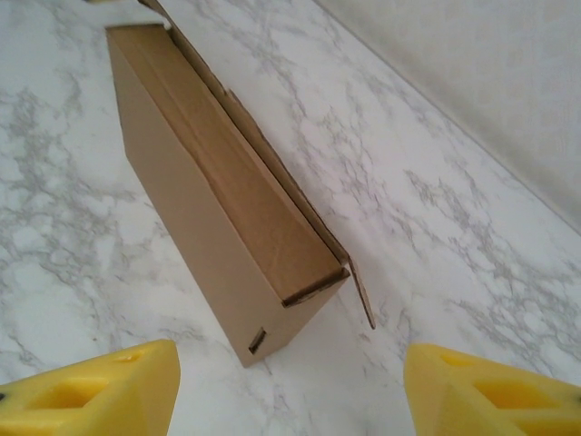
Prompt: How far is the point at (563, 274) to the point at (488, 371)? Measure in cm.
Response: approx. 52.8 cm

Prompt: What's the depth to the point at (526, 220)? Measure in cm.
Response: approx. 52.3 cm

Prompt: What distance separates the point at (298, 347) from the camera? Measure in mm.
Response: approx. 353 mm

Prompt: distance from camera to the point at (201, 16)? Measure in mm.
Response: approx. 616 mm

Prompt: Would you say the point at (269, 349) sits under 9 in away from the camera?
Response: no

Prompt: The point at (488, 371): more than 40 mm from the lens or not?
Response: yes

